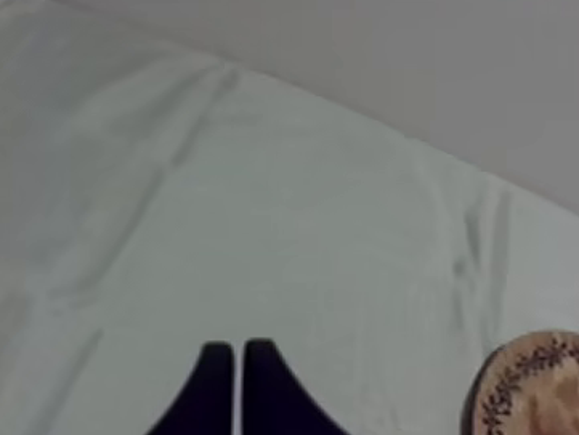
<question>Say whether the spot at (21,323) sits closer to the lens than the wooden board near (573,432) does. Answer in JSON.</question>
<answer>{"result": true}</answer>
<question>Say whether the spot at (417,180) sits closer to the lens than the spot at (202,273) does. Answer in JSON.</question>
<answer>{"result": false}</answer>
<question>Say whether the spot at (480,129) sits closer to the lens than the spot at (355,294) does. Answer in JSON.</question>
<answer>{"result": false}</answer>
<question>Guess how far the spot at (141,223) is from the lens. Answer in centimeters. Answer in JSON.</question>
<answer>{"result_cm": 40.9}</answer>
